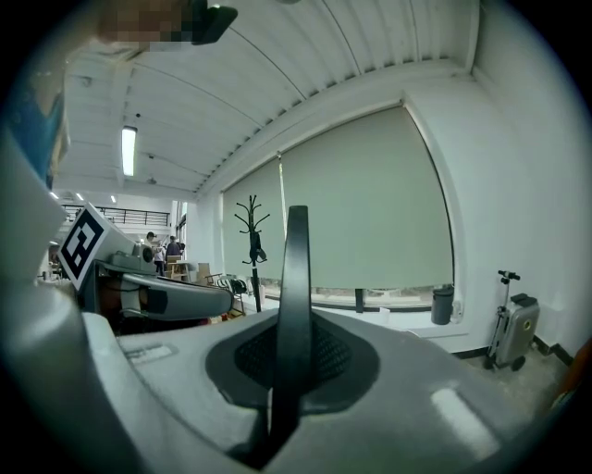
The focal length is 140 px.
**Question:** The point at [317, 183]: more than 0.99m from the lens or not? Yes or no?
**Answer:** yes

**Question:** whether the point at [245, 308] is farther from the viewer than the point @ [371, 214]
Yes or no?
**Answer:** yes

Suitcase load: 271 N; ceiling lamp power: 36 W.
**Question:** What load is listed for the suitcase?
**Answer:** The suitcase's listed load is 271 N.

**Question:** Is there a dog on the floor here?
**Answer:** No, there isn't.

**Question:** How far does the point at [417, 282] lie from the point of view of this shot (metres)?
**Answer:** about 1.02m

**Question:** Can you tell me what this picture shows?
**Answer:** A fisheye view from a gripper, with its grey body and dark finger in front, looks out on a white-walled room with a large covered window, a coat rack, a suitcase and people in the background.

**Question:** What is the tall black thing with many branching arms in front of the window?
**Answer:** It is a coat rack.

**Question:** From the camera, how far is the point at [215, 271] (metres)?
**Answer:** about 2.64m

